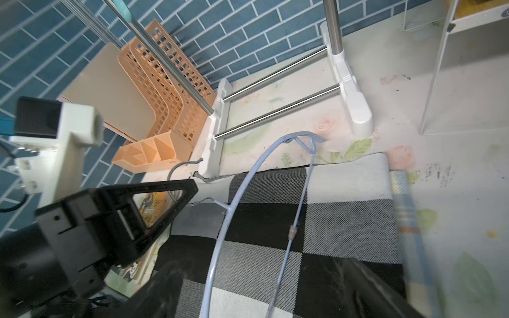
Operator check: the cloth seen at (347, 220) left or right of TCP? right
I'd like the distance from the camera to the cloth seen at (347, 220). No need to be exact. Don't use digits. twenty-six centimetres
